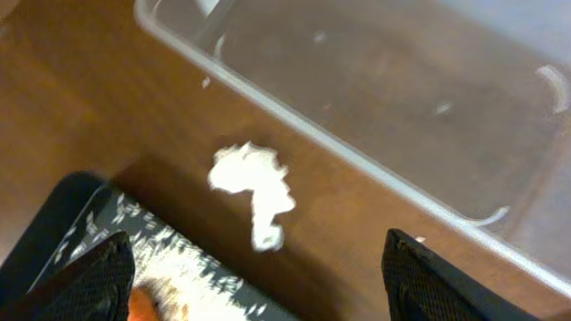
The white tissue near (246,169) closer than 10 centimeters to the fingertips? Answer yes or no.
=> No
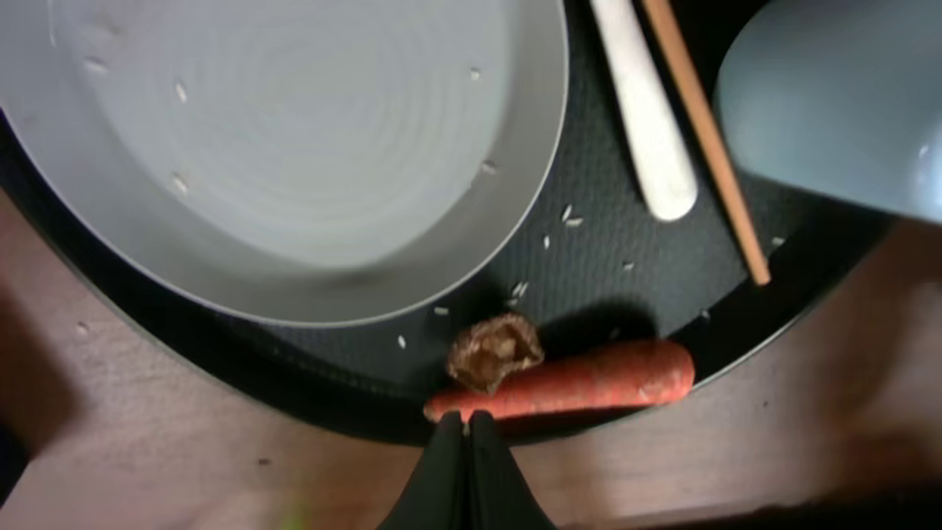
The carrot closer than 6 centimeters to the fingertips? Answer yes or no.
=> No
